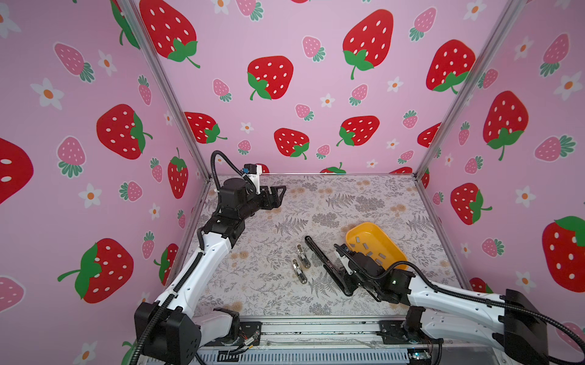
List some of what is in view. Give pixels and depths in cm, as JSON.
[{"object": "black stapler", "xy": [328, 266], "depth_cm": 88.2}]
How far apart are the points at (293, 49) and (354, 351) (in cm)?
106.5
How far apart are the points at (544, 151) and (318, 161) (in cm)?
82.4
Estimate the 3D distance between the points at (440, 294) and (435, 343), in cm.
36.0
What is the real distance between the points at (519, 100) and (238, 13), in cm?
93.7
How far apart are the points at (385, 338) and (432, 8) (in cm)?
109.4
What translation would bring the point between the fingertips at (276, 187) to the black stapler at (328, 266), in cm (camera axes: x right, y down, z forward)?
19.6, 30.9, 11.3
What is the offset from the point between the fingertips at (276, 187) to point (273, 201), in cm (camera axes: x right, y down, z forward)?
0.0, 4.6, -8.0
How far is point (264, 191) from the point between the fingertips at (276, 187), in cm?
11.2
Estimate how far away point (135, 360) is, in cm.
34.2
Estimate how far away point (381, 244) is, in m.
0.958
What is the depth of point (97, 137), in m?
0.603
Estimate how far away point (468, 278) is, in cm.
91.7
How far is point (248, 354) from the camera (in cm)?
71.9
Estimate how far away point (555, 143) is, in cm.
59.0
